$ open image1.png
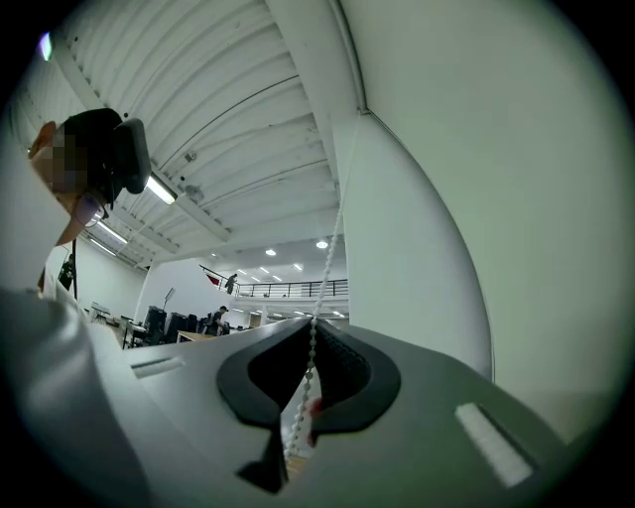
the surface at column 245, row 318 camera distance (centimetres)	511
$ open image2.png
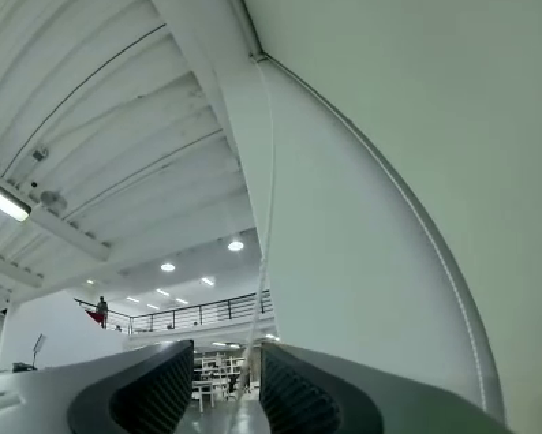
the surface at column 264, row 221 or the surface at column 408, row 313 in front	surface at column 408, row 313
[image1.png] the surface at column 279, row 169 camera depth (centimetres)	128
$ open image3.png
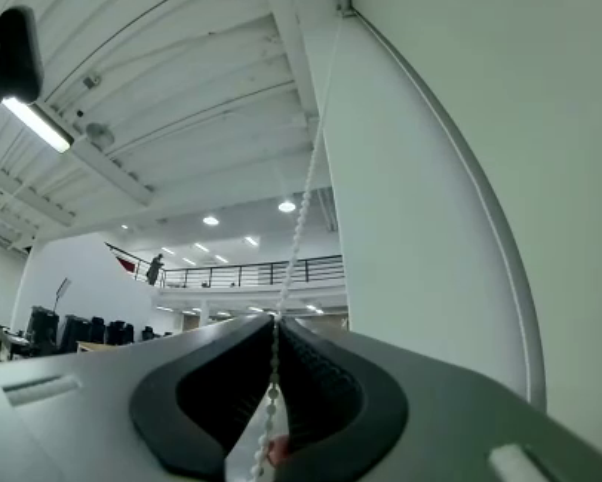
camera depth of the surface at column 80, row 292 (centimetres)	337
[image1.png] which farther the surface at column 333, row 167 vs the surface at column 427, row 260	surface at column 333, row 167
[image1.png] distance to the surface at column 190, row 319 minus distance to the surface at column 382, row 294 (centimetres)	327
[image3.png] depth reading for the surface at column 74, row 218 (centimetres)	229
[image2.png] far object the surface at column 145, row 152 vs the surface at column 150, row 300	surface at column 150, row 300
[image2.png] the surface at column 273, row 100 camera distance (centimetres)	49
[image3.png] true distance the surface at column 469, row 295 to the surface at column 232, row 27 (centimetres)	135
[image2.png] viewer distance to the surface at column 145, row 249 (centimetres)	175
